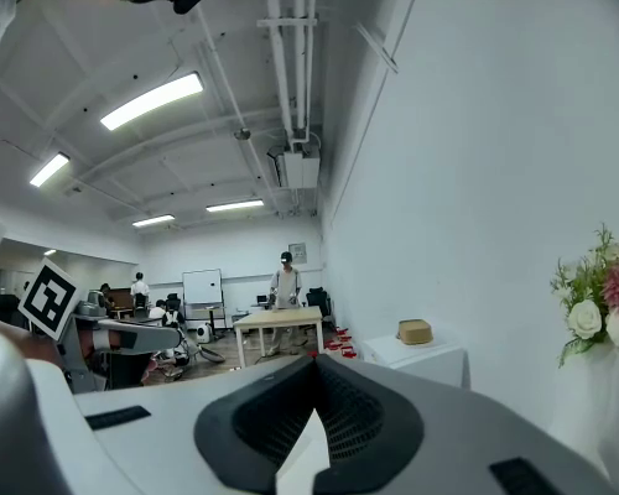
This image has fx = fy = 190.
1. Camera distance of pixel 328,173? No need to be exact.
11 ft
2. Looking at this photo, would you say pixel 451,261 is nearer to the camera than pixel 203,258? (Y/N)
Y
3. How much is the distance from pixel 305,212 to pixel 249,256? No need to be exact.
7 ft
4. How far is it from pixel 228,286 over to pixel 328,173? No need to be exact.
13 ft
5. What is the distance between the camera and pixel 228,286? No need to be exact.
16 ft
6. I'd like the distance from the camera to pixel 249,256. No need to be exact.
17 ft
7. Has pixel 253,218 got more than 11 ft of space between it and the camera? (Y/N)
Y
